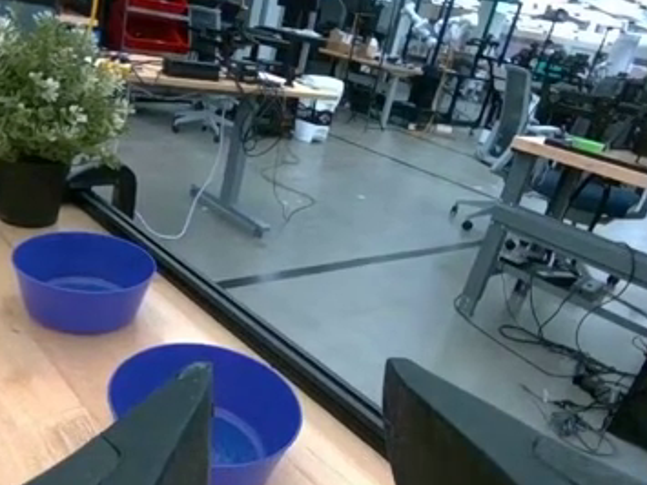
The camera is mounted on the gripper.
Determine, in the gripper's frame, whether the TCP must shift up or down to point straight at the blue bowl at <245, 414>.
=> down
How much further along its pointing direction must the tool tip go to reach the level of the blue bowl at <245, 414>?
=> 25.1 centimeters
